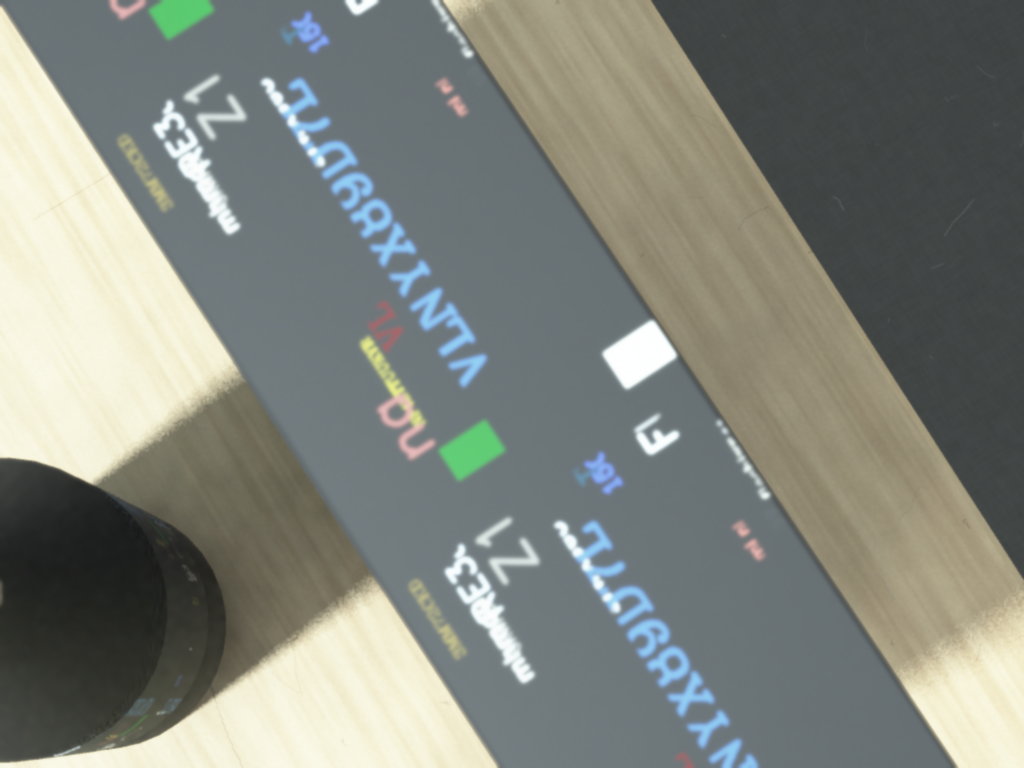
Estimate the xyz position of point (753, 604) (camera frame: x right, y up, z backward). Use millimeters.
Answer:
(34, -31, -377)

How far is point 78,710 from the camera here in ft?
1.68

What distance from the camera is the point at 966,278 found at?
1.51 meters

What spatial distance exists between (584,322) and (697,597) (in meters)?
0.04

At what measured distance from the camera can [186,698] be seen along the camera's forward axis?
2.059 ft

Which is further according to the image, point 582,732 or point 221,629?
point 221,629

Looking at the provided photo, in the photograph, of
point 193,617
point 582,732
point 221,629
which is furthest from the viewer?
point 221,629

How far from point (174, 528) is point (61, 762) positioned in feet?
0.21

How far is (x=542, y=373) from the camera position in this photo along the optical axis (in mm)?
381

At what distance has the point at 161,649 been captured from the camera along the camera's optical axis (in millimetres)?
546

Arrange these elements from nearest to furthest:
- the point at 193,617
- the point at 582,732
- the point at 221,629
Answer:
the point at 582,732
the point at 193,617
the point at 221,629

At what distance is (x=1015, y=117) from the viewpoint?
152.2 cm

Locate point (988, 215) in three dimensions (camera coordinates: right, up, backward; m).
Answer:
(0.270, 0.096, -1.516)

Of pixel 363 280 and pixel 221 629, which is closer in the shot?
pixel 363 280

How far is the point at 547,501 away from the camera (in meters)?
0.38

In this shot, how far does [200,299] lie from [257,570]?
0.943 feet

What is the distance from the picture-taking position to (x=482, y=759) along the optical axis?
65.8cm

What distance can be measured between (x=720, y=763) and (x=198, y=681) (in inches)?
10.90

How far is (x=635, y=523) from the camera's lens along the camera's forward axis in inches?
14.90

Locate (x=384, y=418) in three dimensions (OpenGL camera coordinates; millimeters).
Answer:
(-18, -5, -380)

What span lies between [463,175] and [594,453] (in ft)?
0.14

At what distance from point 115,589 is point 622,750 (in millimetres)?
164
